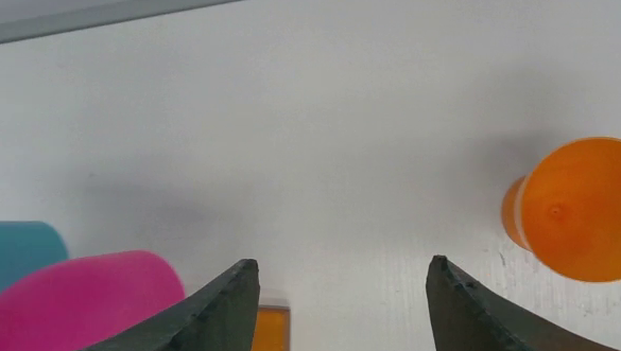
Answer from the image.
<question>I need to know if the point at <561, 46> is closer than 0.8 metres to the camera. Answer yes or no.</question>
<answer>Yes.</answer>
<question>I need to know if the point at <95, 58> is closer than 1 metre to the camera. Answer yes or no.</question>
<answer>Yes.</answer>
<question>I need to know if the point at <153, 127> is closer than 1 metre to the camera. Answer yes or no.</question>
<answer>Yes.</answer>
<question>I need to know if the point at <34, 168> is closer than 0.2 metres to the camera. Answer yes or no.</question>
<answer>No.</answer>
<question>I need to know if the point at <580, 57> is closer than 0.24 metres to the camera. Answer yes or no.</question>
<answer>No.</answer>
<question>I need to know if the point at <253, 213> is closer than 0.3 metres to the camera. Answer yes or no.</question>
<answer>No.</answer>
